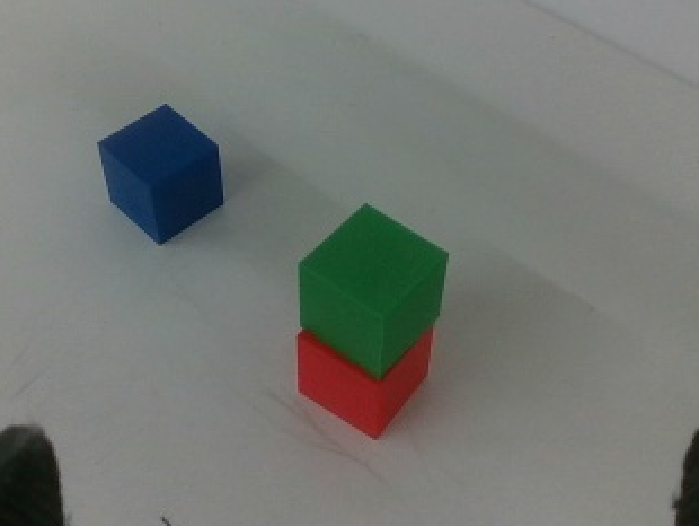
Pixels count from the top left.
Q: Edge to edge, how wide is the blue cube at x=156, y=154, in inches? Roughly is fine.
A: 3
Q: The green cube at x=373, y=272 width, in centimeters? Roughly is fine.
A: 7
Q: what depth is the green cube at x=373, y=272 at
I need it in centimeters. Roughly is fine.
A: 46
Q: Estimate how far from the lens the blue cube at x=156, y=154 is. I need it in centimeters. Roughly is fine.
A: 58
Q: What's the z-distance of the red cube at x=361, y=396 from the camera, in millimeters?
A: 497
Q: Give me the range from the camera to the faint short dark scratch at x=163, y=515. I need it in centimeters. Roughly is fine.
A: 50
